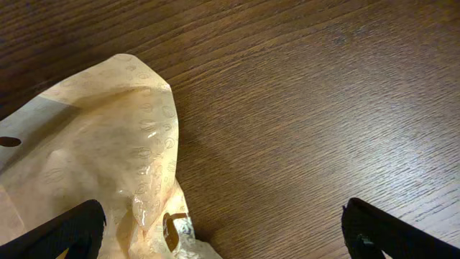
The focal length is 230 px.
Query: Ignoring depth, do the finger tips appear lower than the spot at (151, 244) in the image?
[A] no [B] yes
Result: A
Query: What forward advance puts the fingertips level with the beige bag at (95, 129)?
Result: 2.3 cm
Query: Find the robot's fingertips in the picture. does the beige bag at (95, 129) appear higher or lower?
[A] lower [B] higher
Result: B
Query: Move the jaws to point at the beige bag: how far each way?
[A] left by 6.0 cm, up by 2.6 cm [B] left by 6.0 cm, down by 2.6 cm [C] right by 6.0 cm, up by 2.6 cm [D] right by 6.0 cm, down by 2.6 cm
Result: A
